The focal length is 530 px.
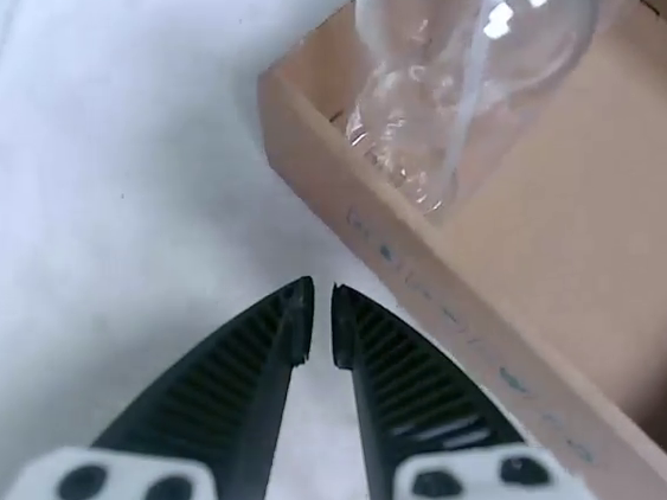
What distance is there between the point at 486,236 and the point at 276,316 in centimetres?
8.1

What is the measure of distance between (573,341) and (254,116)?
12.7cm

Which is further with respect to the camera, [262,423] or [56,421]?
[56,421]

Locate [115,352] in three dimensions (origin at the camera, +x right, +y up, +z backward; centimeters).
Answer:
(-6.4, -3.0, -16.0)

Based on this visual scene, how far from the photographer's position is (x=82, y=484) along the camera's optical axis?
7.4 centimetres

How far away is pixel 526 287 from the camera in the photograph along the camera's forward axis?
0.548 feet

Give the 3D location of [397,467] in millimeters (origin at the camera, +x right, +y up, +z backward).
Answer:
(10, -32, -80)

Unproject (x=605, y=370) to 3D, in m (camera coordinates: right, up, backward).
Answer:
(0.082, -0.036, -0.160)

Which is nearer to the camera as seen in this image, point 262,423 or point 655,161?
point 262,423

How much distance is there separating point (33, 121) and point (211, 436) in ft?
0.464

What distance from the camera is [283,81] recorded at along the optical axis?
4.78 inches

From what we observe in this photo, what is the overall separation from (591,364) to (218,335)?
114mm

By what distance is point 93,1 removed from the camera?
0.195m

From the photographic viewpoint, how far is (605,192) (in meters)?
0.178

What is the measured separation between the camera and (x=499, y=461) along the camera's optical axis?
0.077m

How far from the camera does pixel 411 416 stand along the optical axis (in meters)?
0.092

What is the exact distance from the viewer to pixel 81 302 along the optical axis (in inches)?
6.43

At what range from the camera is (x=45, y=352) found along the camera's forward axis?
0.158 metres

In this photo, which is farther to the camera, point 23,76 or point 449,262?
point 23,76

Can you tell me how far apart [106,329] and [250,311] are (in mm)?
62

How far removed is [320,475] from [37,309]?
0.096m
